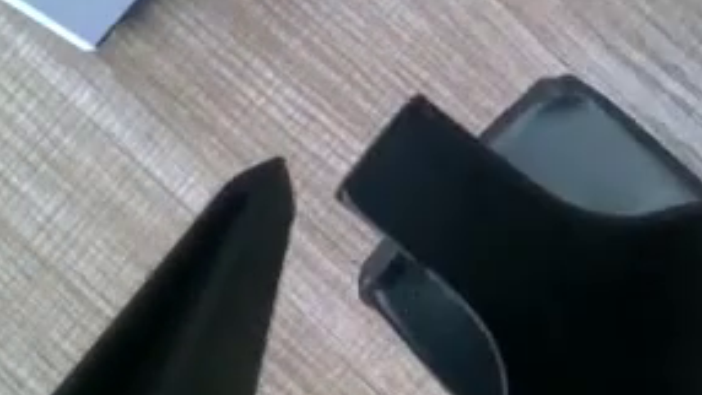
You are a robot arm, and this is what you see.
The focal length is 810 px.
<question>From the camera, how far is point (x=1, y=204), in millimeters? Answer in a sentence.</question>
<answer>Point (x=1, y=204) appears at a camera distance of 185 millimetres.</answer>
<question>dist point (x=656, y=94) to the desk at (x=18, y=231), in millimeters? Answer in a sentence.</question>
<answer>Point (x=656, y=94) and the desk at (x=18, y=231) are 139 millimetres apart.</answer>
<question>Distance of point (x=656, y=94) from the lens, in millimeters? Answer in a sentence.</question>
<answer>The image puts point (x=656, y=94) at a depth of 167 millimetres.</answer>
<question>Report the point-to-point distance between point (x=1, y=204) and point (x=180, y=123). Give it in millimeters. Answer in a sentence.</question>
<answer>The Euclidean distance from point (x=1, y=204) to point (x=180, y=123) measures 41 millimetres.</answer>
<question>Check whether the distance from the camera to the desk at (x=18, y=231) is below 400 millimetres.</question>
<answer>yes</answer>
